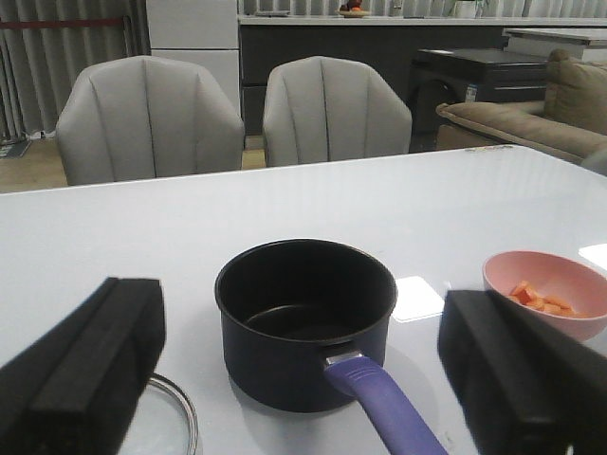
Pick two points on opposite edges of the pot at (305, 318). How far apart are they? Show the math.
Real size ~ 13.9 cm
Edges: (236, 384), (385, 339)
Size in pixels = sqrt((385 - 236)**2 + (384 - 339)**2) = 156 px
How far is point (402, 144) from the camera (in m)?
1.43
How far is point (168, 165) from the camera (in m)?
1.36
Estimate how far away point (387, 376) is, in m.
0.32
